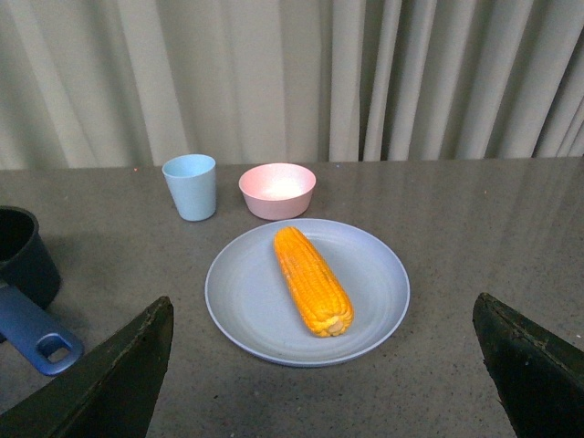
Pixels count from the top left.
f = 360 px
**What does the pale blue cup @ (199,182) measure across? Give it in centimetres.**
6.5 centimetres

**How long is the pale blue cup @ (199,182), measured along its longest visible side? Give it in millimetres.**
102 millimetres

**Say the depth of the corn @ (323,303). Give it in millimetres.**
348 millimetres

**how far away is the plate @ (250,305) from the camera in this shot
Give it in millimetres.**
400 millimetres

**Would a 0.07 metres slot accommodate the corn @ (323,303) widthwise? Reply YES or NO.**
YES

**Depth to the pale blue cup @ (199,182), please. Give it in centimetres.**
50.9 centimetres

